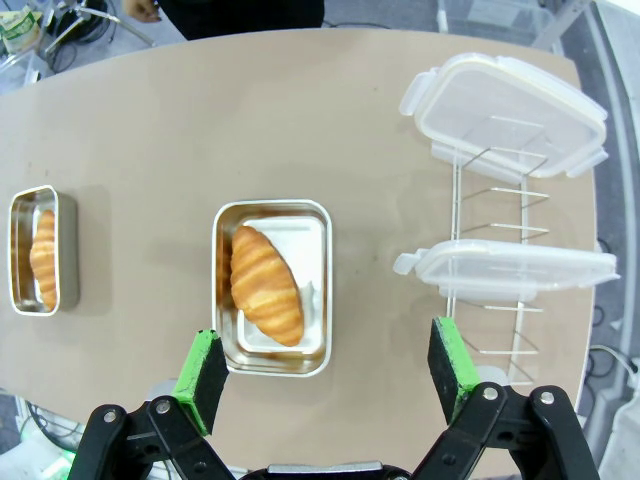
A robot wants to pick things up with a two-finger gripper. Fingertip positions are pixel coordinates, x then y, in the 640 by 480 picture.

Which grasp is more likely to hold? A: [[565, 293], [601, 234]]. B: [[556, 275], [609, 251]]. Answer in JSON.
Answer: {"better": "A", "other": "slips"}

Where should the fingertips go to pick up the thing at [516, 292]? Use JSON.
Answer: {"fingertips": [[538, 291], [549, 227]]}

